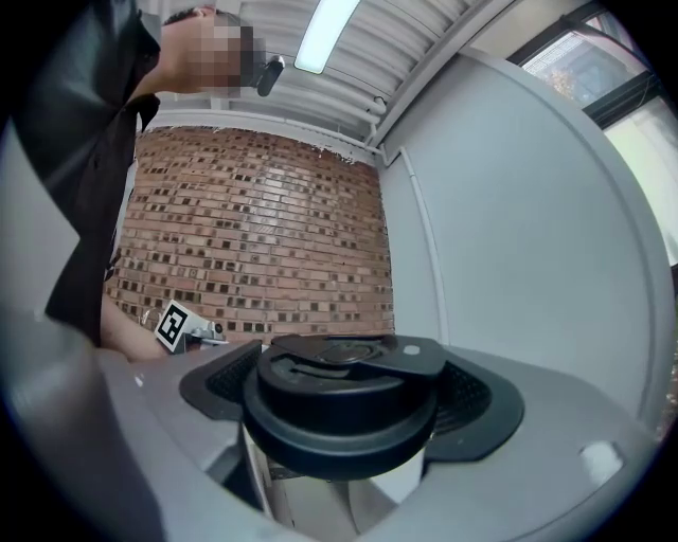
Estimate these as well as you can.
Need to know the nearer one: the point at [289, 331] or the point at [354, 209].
the point at [289, 331]
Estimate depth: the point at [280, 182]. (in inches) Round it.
roughly 39 inches
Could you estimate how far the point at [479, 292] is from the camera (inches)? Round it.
roughly 23 inches
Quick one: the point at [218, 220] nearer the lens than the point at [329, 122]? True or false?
true
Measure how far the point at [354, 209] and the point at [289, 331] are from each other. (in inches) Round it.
roughly 38 inches
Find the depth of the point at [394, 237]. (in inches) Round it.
roughly 46 inches
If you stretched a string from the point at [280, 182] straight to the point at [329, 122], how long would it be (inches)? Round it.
roughly 42 inches
